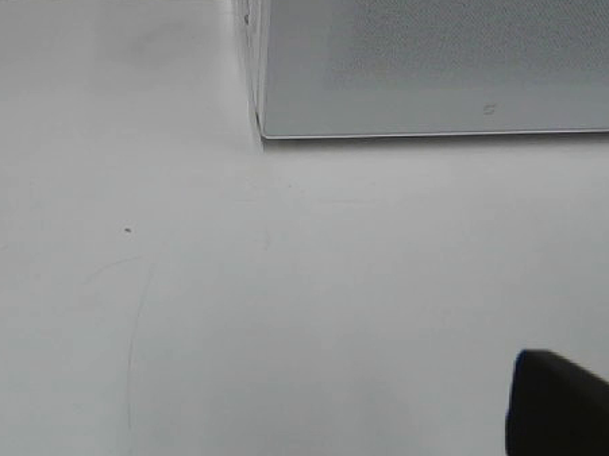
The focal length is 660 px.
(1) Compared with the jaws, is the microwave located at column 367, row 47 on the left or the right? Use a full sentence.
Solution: To reach the microwave located at column 367, row 47, the hand has to go right.
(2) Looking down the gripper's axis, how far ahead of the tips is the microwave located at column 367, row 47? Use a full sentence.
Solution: The remaining forward travel before the fingers are even with the microwave located at column 367, row 47 is 0.400 meters.
